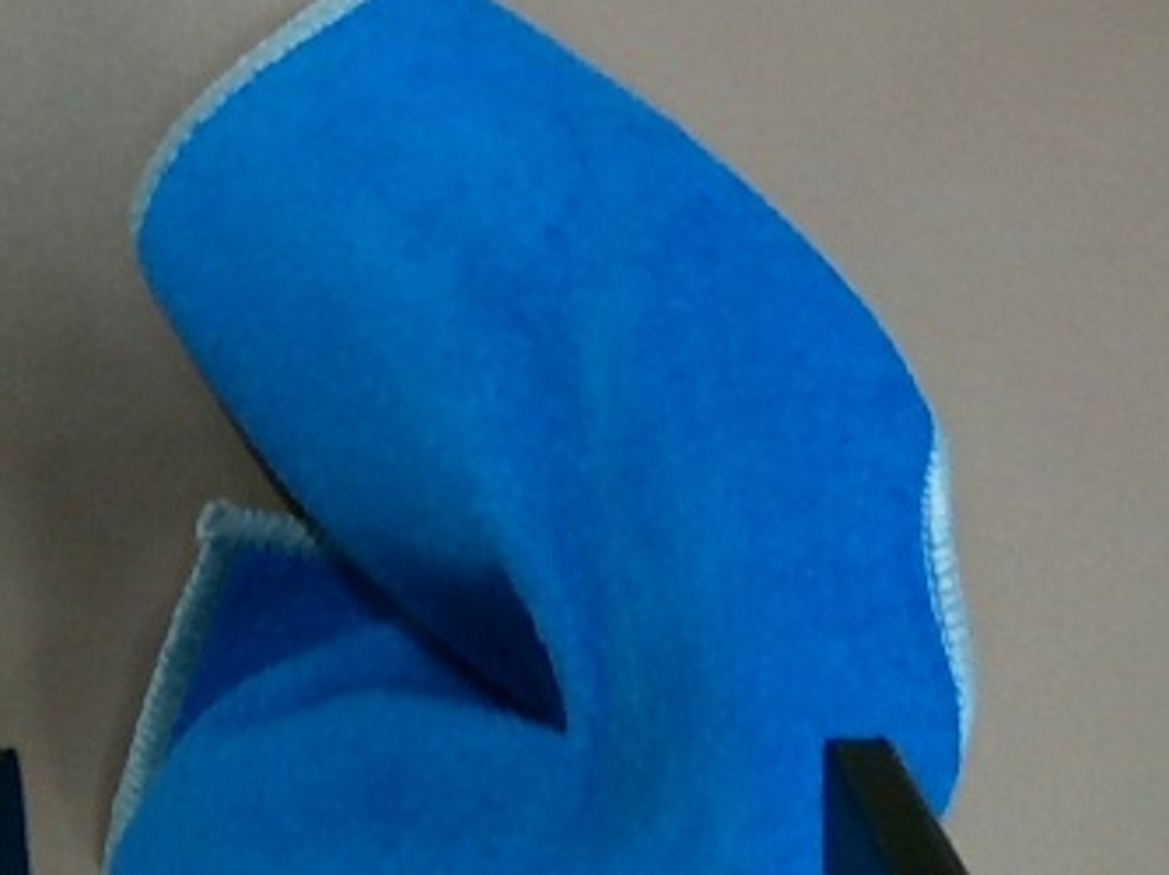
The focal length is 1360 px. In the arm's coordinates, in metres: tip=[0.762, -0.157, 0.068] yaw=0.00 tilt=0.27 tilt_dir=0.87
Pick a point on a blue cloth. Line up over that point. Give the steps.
Blue cloth: at (467, 813)
Spot straight below the gripper: (403, 702)
Error right in the picture: about 0.008 m
Error up in the picture: about -0.016 m
Picture right, in the arm's axes = (cos(yaw), sin(yaw)) = (cos(0.00), sin(0.00)) = (1.000, 0.000)
Picture up, in the arm's axes = (-sin(yaw), cos(yaw)) = (0.000, 1.000)
Move = error right * picture right + error up * picture up = 0.008 * (1.000, 0.000) + (-0.016) * (0.000, 1.000) = (0.008, -0.016) m
Target = tip + move = (0.762, -0.157) + (0.008, -0.016) = (0.770, -0.173) m
Distance to move = sqrt(0.008^2 + (-0.016)^2) = 0.018 m
Lined up before moving (within 0.02 m)? 0.018 < 0.02, so yes
